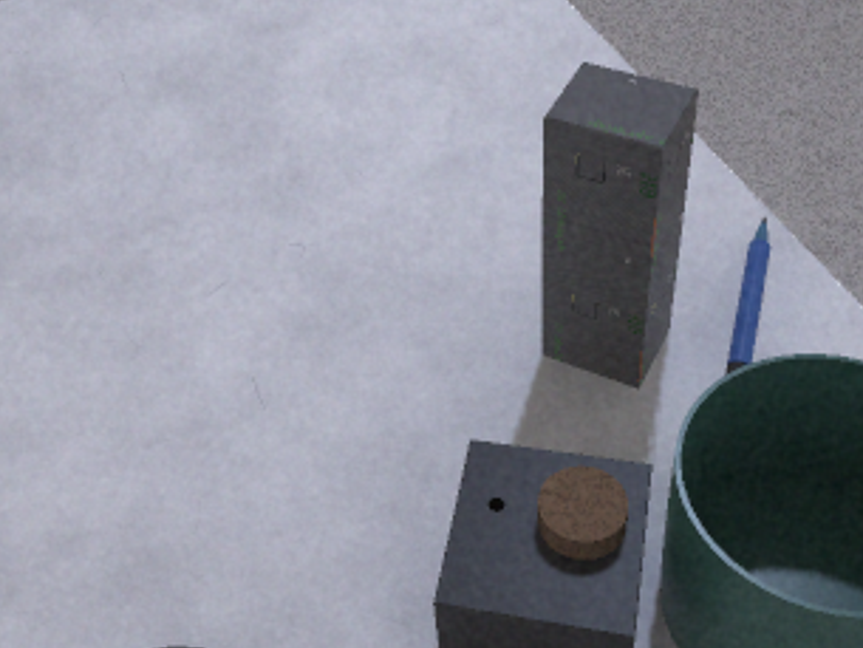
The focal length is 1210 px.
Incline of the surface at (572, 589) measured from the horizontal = 0°
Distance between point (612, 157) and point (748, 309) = 13.3 cm
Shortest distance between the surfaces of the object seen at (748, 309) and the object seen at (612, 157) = 2.6 cm
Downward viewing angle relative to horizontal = 48°
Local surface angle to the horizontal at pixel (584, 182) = 90°
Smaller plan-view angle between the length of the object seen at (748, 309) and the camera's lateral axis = 73°
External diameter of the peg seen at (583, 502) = 3.0 cm
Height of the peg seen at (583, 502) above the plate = 1.1 cm
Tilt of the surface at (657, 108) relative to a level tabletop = 0°
